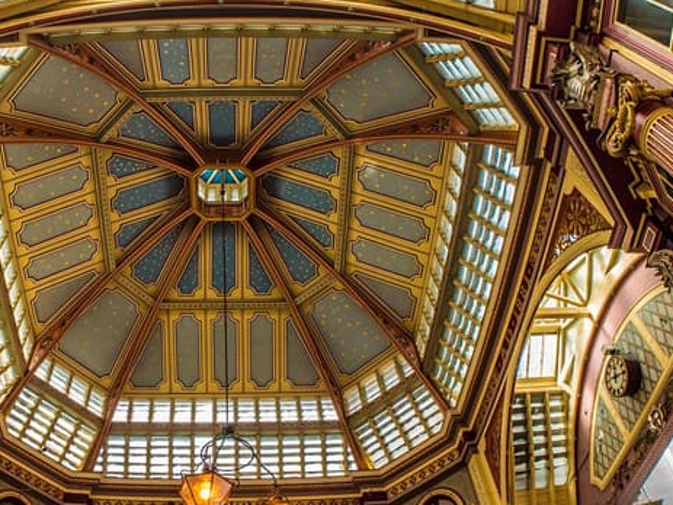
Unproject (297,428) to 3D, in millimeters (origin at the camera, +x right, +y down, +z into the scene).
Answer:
(-1393, 6195, 30513)

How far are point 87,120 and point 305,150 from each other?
21.6 ft

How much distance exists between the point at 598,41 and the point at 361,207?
1380cm

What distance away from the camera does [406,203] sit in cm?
2754

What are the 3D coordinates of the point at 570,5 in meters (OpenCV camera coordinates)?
(3.86, -4.14, 15.48)

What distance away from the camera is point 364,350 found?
30.9m

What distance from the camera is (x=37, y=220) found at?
2586cm

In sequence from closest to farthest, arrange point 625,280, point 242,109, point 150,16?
1. point 150,16
2. point 625,280
3. point 242,109

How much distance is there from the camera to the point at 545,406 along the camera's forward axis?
83.3 feet

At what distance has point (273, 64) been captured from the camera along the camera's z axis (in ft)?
81.4

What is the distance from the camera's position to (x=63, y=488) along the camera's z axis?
84.7ft

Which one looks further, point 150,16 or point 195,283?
point 195,283

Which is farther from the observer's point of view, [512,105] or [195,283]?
[195,283]

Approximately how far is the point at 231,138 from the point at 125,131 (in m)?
3.30

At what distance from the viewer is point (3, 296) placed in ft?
83.3

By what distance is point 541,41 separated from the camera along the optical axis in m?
15.7

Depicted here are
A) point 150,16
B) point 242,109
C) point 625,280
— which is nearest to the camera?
point 150,16

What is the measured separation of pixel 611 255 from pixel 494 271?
10.5 ft

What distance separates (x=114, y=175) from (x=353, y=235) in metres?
8.13

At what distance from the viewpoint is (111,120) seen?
25.4m

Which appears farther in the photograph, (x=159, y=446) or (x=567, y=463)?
(x=159, y=446)

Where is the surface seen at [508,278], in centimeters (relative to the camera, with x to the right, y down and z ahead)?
(442, 70, 2361)

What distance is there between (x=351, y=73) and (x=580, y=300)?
28.3 feet
